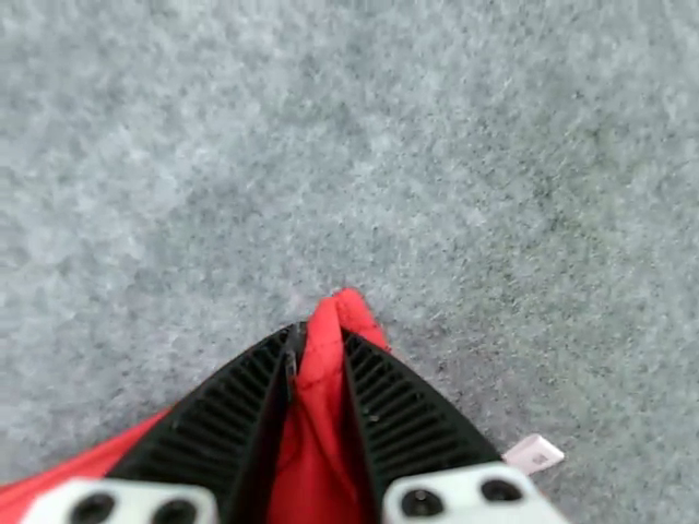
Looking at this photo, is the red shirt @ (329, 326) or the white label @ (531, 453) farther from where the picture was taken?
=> Probably the white label.
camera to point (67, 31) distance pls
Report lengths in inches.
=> It's roughly 4.5 in from the lens.
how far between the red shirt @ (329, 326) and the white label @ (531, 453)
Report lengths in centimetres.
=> 7.5 cm or so.
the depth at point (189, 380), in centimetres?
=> Roughly 13.2 cm from the viewpoint.
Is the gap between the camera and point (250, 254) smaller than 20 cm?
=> yes
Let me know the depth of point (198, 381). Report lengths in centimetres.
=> Looks like 13.2 cm.
